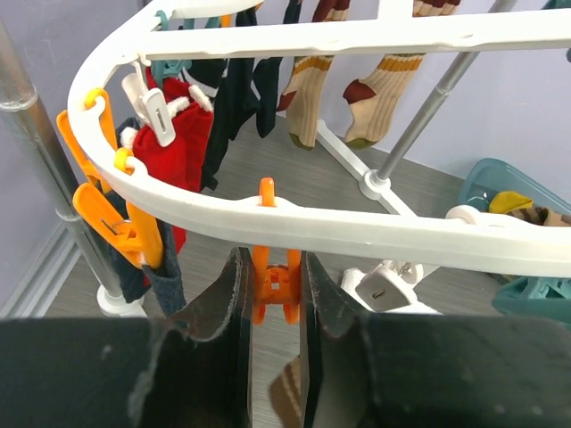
**Question:** In this photo, does the orange clip @ (274, 299) lie less than 0.3 m from the point the shot was taken from? (yes/no)
**Answer:** yes

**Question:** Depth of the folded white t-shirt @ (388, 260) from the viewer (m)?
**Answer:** folded white t-shirt not visible

